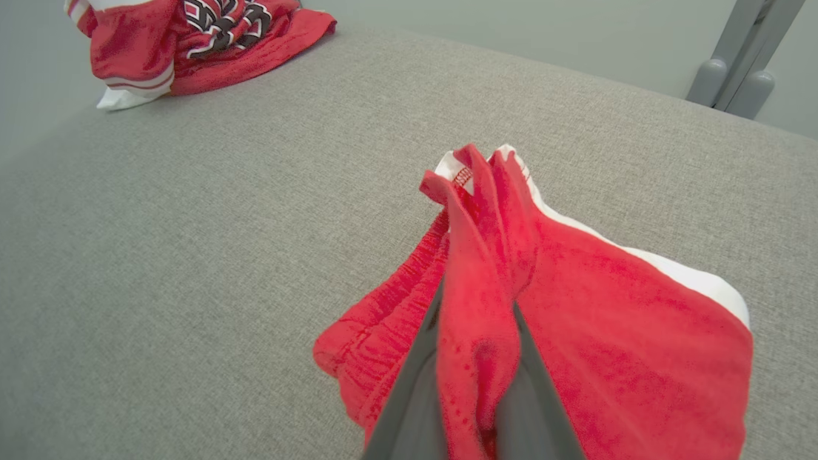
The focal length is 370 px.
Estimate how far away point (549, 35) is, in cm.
66.8
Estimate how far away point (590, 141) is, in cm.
27.0
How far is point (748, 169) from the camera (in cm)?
25.0
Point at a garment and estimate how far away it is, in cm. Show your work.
Location: (188, 39)
Endpoints: (90, 49), (329, 14)
Size in the image = sqrt((329 - 90)^2 + (49 - 14)^2) = 242 px
Real size: about 21.6 cm
Distance from the camera = focal length * real size / size in the image = 370 * 21.6 / 242 = 33.0 cm
